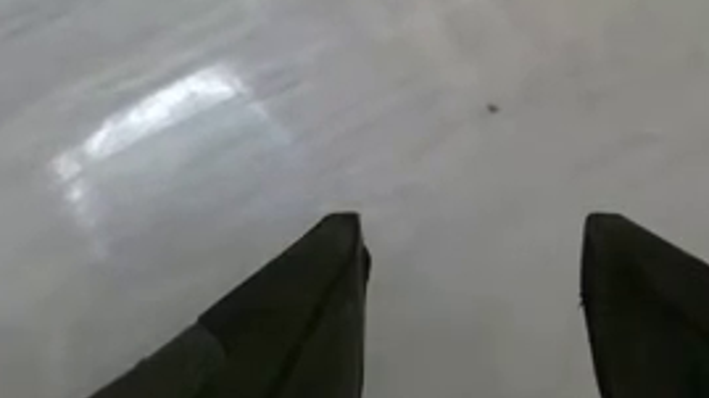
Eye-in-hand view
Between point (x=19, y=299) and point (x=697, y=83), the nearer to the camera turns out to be point (x=19, y=299).
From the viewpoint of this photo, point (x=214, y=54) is 15.4 centimetres away.
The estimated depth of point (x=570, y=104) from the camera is 16.8 centimetres.
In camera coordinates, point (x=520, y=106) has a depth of 16.5 centimetres.
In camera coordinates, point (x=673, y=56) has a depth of 17.4 centimetres.
